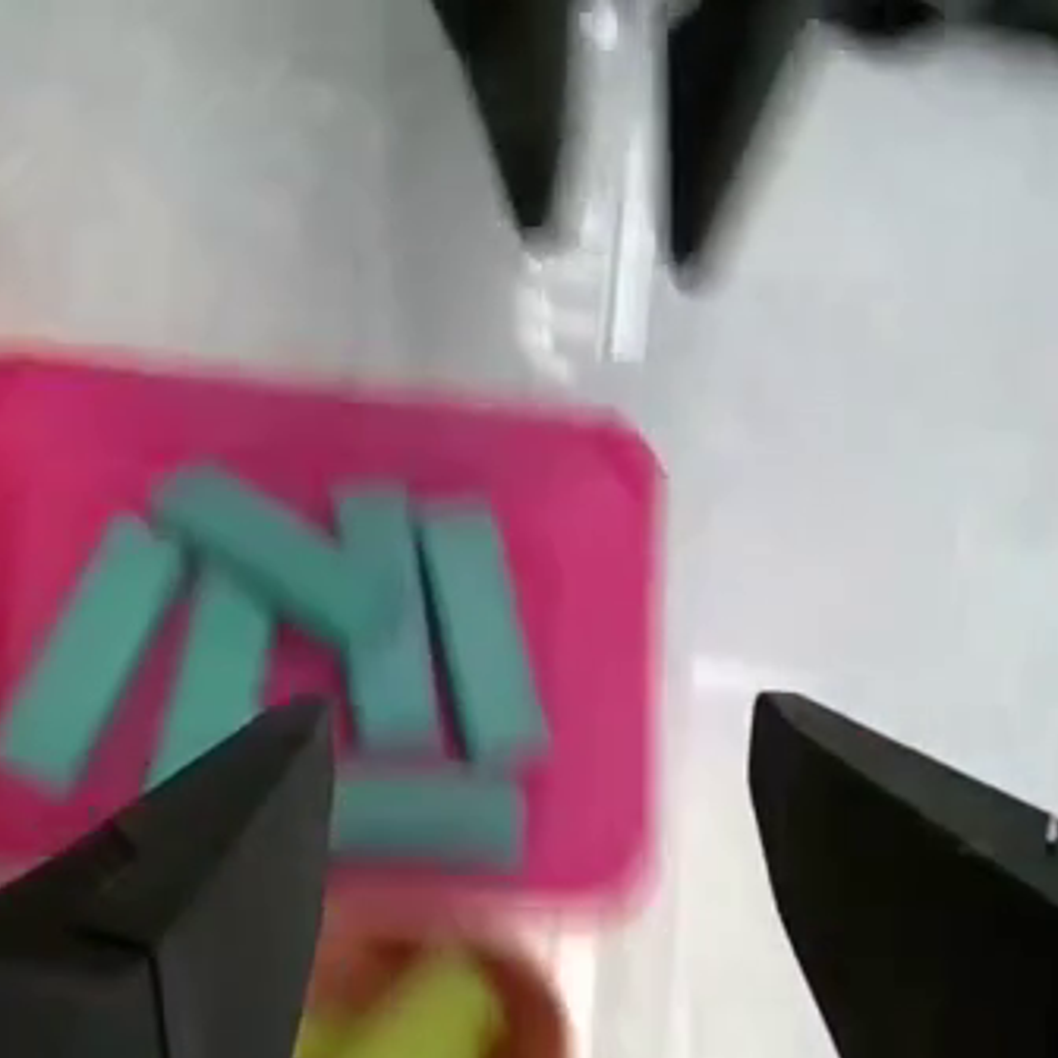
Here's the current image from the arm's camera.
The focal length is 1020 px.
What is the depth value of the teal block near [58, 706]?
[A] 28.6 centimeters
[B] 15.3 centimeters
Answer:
A
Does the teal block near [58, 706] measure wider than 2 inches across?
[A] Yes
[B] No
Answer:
B
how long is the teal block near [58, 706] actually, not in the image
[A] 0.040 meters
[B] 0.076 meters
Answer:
B
